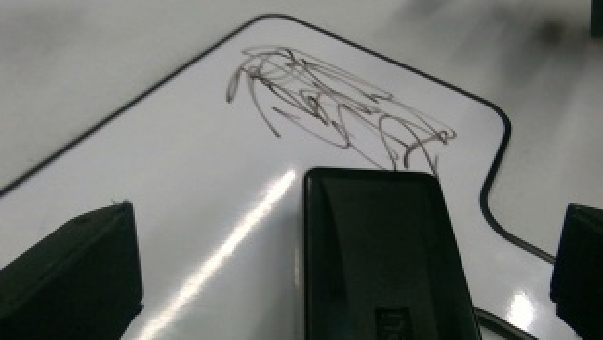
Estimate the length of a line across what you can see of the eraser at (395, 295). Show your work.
Actual size ≈ 4.8 cm
Opposite edges: (304, 297), (470, 295)
Apparent size = √((470 − 304)² + (297 − 295)²) = 166 px
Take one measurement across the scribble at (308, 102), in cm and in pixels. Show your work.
Actual size ≈ 11.3 cm
Opposite edges: (236, 69), (435, 160)
Apparent size = √((435 − 236)² + (160 − 69)²) = 219 px
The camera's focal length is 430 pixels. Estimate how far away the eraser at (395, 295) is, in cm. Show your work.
Distance = focal length × actual size ÷ apparent size = 430 × 4.8 ÷ 166 = 12.4 cm
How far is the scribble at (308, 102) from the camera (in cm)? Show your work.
Distance = focal length × actual size ÷ apparent size = 430 × 11.3 ÷ 219 = 22.2 cm
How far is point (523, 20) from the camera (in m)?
0.305
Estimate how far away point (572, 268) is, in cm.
8.2
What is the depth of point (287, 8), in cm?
27.9
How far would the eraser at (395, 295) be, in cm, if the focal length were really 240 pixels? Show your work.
Distance = focal length × actual size ÷ apparent size = 240 × 4.8 ÷ 166 = 6.9 cm
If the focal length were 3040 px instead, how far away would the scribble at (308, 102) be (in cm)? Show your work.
Distance = focal length × actual size ÷ apparent size = 3040 × 11.3 ÷ 219 = 156.9 cm
